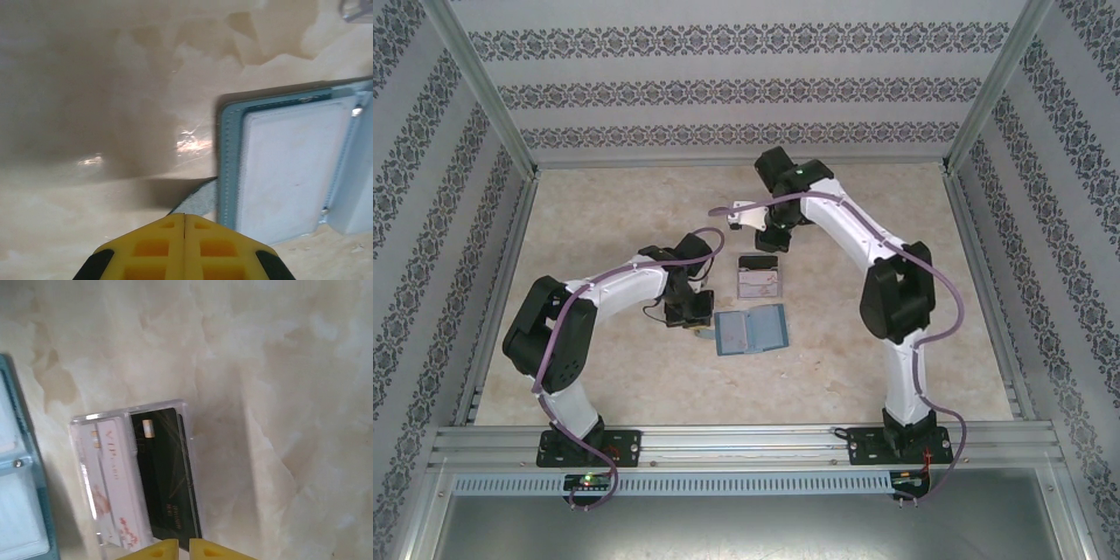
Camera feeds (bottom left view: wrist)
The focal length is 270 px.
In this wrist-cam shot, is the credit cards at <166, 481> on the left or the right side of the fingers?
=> Easy: left.
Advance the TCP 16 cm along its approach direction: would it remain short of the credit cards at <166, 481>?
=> no
